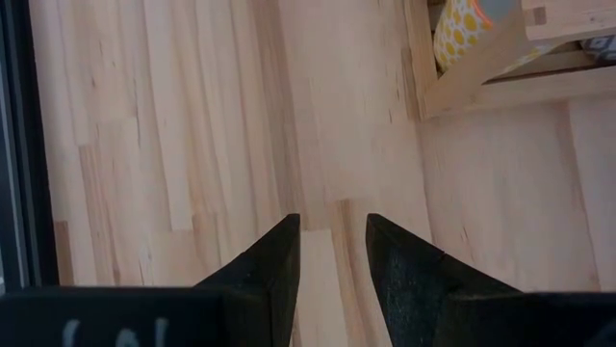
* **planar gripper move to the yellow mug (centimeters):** right: 9; up: 9
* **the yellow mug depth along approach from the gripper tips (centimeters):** 13
